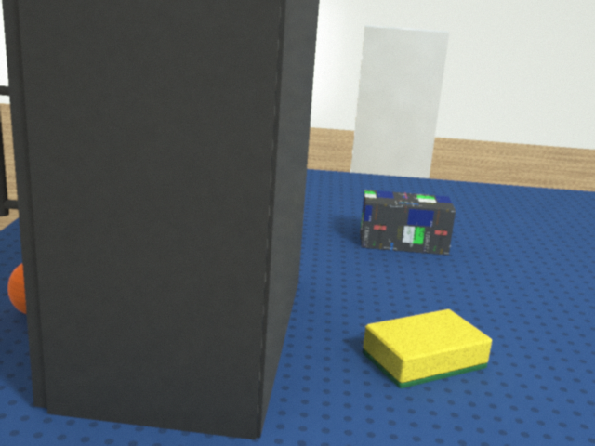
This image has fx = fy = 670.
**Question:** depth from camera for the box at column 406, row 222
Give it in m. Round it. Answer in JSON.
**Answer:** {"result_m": 0.99}

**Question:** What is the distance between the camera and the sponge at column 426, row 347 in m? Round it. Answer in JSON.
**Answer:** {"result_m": 0.67}

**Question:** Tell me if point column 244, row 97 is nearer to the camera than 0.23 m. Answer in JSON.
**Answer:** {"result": false}

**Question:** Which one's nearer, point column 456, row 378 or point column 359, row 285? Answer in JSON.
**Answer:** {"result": "point column 456, row 378"}

